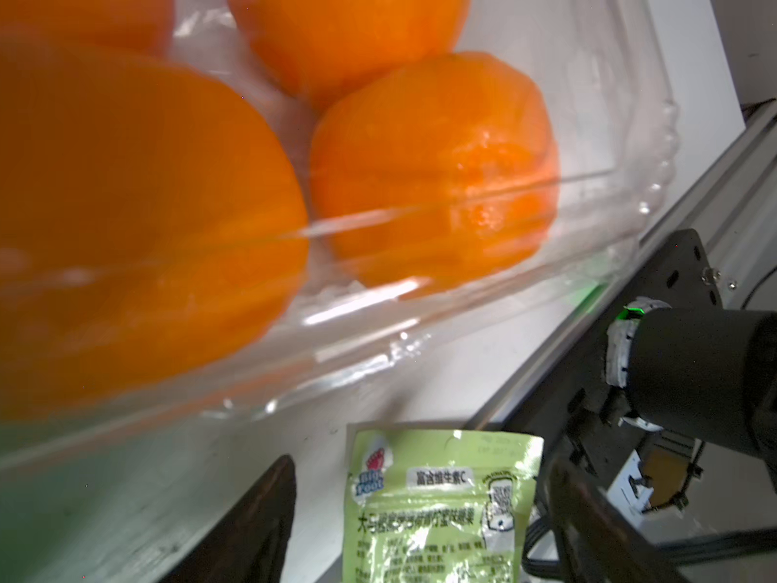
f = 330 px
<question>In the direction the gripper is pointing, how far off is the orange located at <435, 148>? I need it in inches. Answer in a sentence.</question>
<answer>Measured along the approach axis, the fingertips are short of the orange located at <435, 148> by 1.1 in.</answer>
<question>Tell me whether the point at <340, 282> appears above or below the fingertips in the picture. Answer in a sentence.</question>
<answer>In the picture, the point at <340, 282> is above the fingertips.</answer>
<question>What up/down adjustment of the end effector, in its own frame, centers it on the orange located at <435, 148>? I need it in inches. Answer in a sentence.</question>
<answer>To line the gripper up with the orange located at <435, 148> in its own frame, it must move 3.1 in up.</answer>
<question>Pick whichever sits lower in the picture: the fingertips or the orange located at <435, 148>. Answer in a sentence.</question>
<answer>The fingertips are lower in the picture.</answer>
